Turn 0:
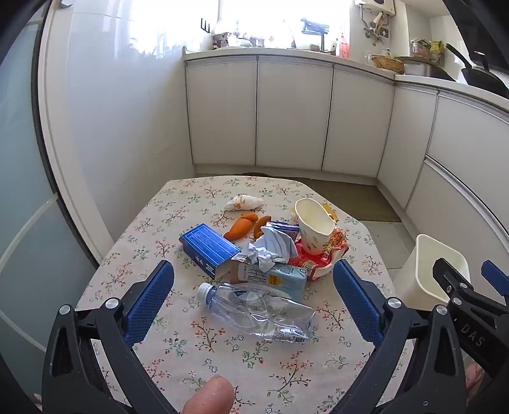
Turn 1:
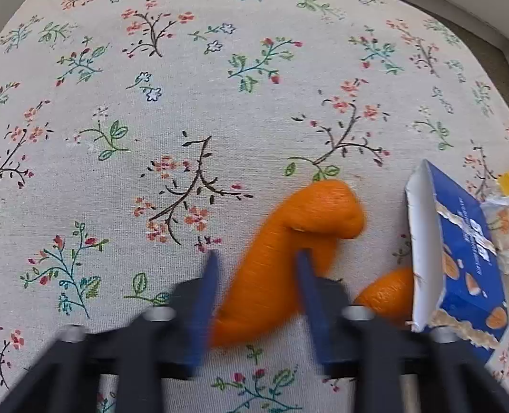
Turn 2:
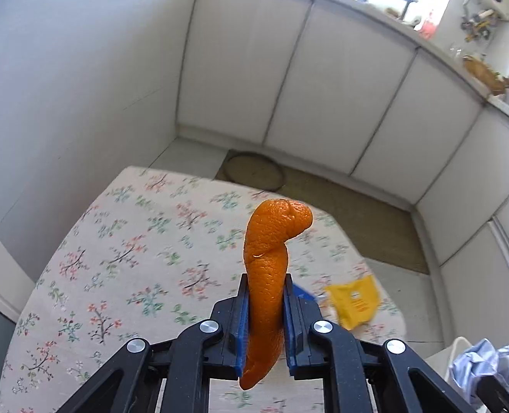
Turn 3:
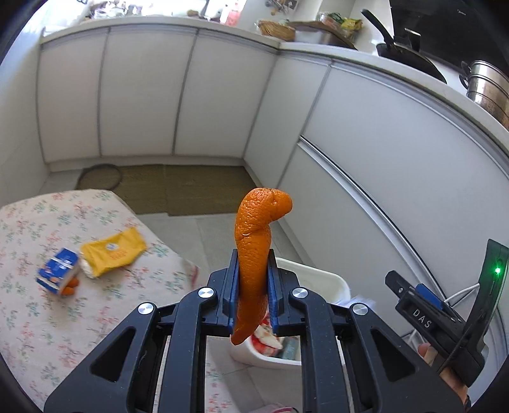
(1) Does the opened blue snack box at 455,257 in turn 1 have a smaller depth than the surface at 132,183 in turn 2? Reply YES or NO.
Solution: YES
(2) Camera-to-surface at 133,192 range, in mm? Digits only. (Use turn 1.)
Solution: 133
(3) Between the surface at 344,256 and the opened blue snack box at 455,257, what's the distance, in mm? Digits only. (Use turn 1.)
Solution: 55
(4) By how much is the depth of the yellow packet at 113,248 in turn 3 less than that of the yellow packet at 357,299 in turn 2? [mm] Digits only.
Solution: 48
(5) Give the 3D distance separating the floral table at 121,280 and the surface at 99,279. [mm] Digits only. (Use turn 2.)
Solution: 36
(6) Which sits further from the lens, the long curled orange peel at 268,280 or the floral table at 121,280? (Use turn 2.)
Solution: floral table
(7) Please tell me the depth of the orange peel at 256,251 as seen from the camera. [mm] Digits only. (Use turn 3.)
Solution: 100
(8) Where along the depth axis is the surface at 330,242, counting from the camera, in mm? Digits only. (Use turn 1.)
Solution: 126
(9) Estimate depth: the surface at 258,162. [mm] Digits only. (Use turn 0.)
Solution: 1154
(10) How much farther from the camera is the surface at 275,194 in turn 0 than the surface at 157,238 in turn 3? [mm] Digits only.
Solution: 178
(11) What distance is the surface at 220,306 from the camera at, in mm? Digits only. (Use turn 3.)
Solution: 72
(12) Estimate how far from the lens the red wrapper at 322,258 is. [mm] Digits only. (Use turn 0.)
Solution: 325
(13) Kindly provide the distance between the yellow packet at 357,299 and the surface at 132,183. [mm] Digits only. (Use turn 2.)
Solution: 454
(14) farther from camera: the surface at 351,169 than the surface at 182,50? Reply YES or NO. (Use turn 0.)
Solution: YES
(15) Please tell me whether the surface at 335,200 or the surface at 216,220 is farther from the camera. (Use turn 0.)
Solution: surface at 335,200
